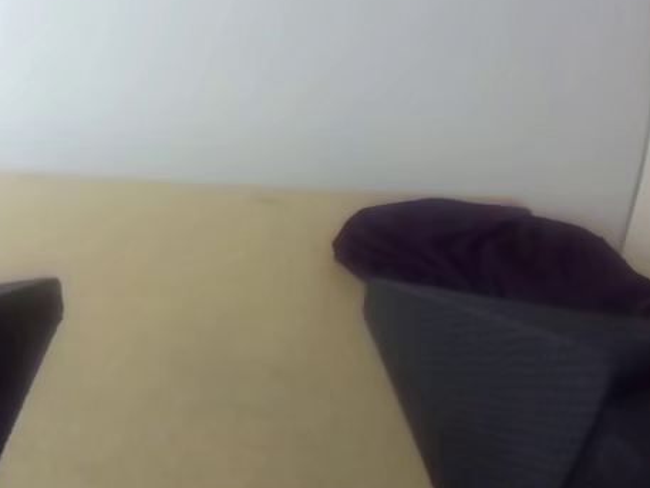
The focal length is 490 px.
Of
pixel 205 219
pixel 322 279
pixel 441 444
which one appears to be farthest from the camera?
pixel 205 219

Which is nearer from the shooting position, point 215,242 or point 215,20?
point 215,242

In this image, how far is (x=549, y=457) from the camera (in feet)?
0.193

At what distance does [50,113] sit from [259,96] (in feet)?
1.068

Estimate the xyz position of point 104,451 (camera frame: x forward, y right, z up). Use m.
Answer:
(0.223, -0.108, -0.114)

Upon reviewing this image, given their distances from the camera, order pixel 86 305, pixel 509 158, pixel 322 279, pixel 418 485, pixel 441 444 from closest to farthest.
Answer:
pixel 441 444 < pixel 418 485 < pixel 86 305 < pixel 322 279 < pixel 509 158

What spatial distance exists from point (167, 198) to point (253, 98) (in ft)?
0.661

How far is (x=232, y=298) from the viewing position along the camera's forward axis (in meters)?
0.367

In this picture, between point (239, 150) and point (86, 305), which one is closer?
point (86, 305)

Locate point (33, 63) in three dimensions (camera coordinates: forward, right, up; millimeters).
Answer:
(599, -431, 265)

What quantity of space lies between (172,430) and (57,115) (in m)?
0.584

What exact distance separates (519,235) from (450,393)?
0.323 m

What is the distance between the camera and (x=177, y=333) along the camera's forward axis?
322 mm

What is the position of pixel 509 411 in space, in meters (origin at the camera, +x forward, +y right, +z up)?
(0.068, 0.029, -0.026)

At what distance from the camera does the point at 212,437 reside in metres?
0.246

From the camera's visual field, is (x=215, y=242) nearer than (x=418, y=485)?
No

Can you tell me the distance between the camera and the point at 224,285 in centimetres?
38.0

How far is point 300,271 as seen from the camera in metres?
0.410

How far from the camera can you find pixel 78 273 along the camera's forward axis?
1.215 feet

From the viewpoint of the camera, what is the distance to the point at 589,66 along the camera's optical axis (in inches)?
24.56

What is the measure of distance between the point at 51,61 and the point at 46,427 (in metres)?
0.583

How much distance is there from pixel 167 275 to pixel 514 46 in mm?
545

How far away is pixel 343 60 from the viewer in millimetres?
615
